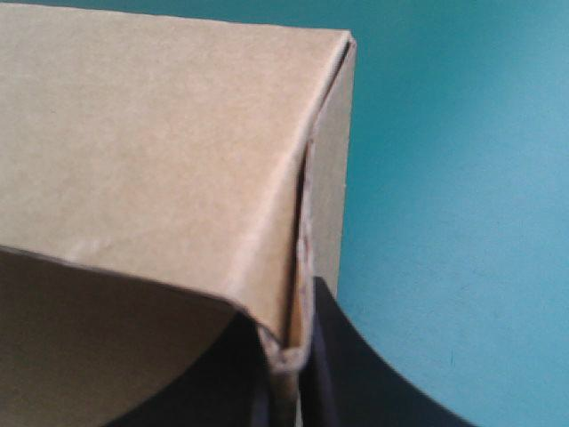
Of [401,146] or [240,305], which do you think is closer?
[240,305]

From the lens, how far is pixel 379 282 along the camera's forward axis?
0.27 metres

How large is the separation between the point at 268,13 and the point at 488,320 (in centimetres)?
33.5

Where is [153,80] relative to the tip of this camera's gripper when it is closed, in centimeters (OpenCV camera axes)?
(-3.8, -6.4, 0.1)

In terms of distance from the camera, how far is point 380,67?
0.37 meters

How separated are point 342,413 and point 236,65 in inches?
3.80

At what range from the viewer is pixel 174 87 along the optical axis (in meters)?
0.12

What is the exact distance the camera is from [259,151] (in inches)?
4.06

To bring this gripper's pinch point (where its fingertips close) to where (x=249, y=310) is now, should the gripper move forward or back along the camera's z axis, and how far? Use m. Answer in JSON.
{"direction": "back", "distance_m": 0.041}

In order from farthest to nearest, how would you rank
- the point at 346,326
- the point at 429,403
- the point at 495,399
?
the point at 495,399, the point at 346,326, the point at 429,403

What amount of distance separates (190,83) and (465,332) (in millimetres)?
205

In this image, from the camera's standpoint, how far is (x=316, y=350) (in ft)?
0.27

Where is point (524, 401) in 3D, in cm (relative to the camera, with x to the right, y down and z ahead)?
(12.1, 10.5, 22.2)

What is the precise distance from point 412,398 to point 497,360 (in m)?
0.20

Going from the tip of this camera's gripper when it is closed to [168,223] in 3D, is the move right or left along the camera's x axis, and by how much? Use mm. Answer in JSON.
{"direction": "left", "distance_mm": 25}

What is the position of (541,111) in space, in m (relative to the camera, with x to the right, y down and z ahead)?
(0.188, -0.059, 0.323)

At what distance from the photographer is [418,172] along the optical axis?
1.011 ft

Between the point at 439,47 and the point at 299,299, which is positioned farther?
the point at 439,47

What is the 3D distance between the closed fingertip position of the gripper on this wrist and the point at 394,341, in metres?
0.14

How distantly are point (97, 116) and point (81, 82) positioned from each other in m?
0.02

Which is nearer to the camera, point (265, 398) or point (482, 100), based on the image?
point (265, 398)

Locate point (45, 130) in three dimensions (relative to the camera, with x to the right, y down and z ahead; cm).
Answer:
(-5.9, -1.6, 11.1)

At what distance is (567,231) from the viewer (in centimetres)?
27.0

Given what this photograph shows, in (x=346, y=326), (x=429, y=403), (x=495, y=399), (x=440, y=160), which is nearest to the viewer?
(x=429, y=403)

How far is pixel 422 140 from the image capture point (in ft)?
1.06

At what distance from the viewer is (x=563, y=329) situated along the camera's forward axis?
23.9cm
